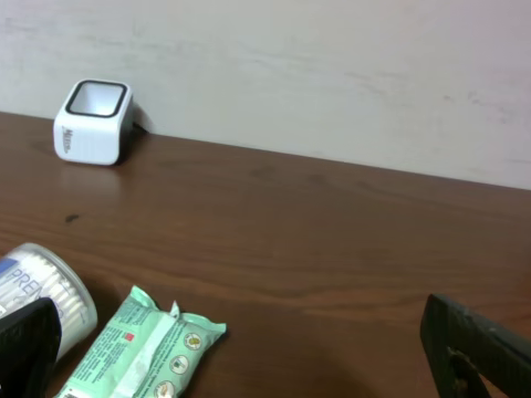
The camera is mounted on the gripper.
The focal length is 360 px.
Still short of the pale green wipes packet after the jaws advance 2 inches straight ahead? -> yes
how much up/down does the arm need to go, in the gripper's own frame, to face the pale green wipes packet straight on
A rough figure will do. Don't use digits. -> five inches down
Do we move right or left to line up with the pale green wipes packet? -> left
